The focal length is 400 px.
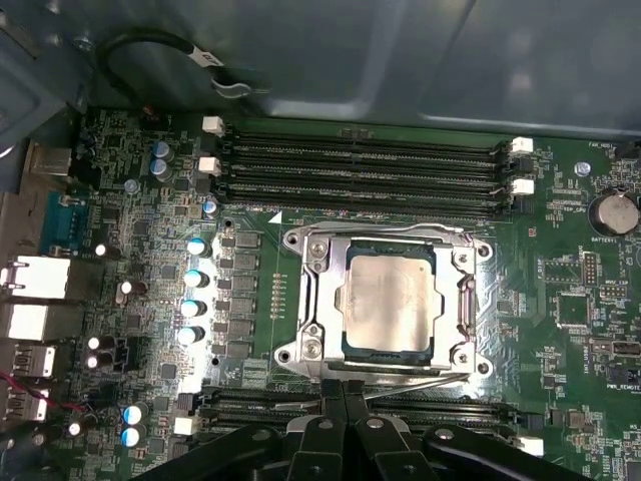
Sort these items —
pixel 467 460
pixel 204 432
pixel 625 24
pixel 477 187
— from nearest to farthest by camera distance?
1. pixel 467 460
2. pixel 625 24
3. pixel 204 432
4. pixel 477 187

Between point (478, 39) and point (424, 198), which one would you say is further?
point (424, 198)

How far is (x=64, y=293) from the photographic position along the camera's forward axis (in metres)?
0.162

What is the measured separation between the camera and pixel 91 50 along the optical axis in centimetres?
15.5

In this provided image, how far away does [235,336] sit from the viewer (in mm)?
187

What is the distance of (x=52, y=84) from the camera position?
0.146 meters

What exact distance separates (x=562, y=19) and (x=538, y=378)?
15.1 cm

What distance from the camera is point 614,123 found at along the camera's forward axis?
7.59 inches

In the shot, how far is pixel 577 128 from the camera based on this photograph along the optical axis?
200 mm

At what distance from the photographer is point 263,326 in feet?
0.616

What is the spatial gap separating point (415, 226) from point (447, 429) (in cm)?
10.5

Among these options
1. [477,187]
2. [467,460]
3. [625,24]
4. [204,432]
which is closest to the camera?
[467,460]

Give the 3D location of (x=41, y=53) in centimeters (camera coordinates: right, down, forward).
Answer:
(-9.6, -6.7, 13.7)

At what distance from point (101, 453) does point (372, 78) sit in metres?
0.206

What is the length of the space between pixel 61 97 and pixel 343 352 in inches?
6.20

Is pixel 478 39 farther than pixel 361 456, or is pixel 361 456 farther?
pixel 478 39

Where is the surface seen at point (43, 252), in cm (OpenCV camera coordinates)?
(-12.5, 0.3, 18.0)

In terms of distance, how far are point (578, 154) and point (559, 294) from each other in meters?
0.074

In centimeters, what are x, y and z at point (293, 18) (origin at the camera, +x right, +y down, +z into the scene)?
(-0.9, -8.0, 13.9)

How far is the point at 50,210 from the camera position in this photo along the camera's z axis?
0.600ft

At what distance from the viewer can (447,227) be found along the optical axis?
193 mm

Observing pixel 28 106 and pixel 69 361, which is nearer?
pixel 28 106

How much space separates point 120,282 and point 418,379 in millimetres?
148
